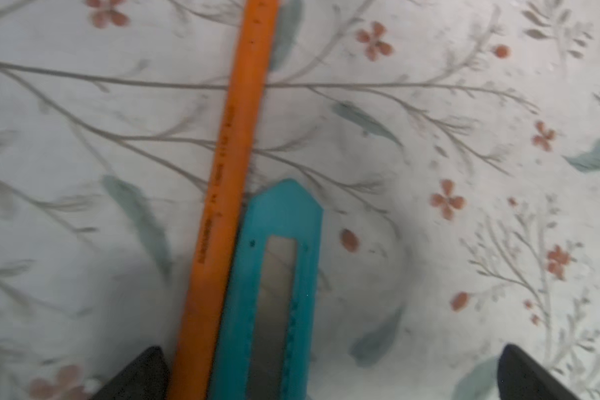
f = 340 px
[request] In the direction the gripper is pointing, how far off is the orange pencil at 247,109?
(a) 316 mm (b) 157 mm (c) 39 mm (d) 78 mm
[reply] c
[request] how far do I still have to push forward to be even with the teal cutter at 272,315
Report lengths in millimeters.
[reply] 16 mm
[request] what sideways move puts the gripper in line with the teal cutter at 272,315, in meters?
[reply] Left by 0.018 m
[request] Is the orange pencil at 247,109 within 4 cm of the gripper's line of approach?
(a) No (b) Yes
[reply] a
